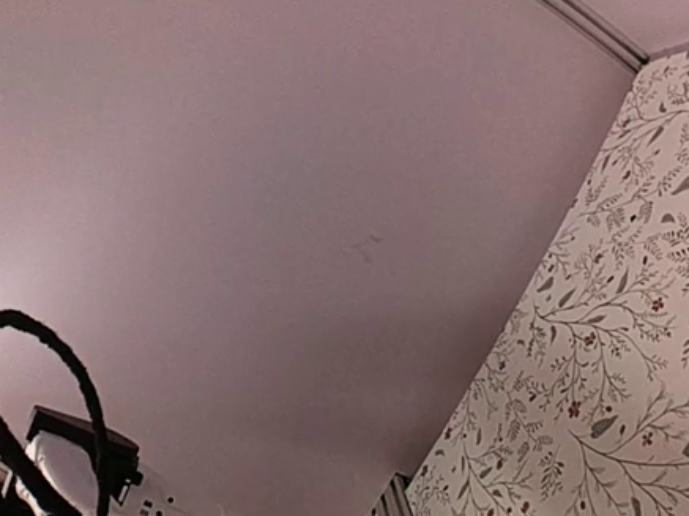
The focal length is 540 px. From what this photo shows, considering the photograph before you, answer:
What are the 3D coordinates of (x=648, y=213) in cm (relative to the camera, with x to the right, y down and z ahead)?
(31.4, -4.9, 49.5)

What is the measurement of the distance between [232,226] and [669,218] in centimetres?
52.8

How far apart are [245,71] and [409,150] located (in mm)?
244

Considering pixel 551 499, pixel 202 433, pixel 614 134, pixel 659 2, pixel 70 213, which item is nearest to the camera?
pixel 551 499

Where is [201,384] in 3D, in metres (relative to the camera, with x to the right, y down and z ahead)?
(-0.206, 0.176, 0.733)

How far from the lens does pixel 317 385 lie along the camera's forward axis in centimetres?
74.3

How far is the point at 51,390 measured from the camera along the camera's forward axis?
28.39 inches

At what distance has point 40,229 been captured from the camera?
2.267ft

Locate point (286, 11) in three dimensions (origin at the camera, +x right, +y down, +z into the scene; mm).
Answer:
(-84, -330, 673)

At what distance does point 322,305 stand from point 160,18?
456 mm

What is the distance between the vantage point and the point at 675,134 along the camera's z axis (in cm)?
50.6

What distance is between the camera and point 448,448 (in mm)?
658

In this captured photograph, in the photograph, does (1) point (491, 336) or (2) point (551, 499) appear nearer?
(2) point (551, 499)

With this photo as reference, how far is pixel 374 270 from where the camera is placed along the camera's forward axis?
72.6cm

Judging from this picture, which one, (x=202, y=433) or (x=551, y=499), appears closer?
(x=551, y=499)

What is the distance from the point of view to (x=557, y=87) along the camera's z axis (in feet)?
2.33

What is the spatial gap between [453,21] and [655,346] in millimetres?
513

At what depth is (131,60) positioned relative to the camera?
26.28 inches

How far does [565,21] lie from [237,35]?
47.0cm

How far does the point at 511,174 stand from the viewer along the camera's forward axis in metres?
0.72

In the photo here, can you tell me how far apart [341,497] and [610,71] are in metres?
0.77

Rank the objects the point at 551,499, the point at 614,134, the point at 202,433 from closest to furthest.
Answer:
the point at 551,499
the point at 614,134
the point at 202,433

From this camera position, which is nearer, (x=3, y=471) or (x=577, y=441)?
(x=577, y=441)
